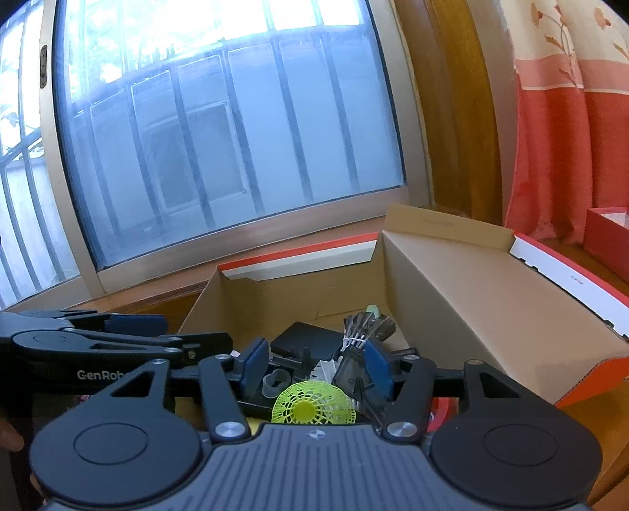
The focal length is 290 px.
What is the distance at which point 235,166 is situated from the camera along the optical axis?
0.499 metres

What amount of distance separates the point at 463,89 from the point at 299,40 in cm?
31.4

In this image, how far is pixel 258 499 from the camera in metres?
0.037

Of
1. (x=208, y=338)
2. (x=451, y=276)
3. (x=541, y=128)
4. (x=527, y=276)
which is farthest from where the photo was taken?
(x=541, y=128)

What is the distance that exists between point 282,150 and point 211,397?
0.511 metres

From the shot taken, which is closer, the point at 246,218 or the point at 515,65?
the point at 515,65

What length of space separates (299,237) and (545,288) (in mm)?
415

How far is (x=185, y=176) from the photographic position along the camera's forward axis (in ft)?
1.585

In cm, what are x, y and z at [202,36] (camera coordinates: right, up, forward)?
(-21.9, 45.1, 38.5)

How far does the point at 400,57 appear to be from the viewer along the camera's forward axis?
0.444m

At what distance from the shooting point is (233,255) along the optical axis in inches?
20.43

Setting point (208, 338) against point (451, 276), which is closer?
point (208, 338)

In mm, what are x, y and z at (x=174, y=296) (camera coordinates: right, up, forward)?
(-226, -34, 422)

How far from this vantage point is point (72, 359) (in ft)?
0.279

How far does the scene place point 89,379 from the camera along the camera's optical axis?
88 mm

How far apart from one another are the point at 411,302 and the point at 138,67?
622 mm

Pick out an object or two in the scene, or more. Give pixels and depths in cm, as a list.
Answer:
- yellow-green plastic shuttlecock (313,407): 19.8 cm

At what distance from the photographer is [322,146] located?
516 millimetres
